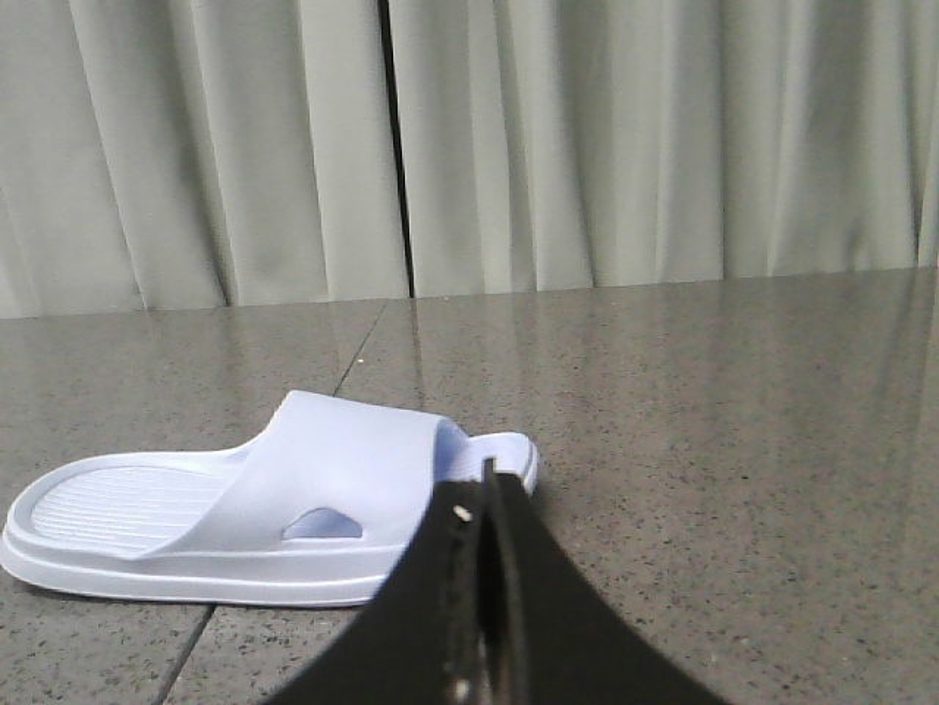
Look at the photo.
Is the slipper near [301, 514] leftward or rightward of the gripper?
Answer:
left
How far should the end effector advance along its axis to be level with the slipper near [301, 514]?
Answer:
approximately 144 mm
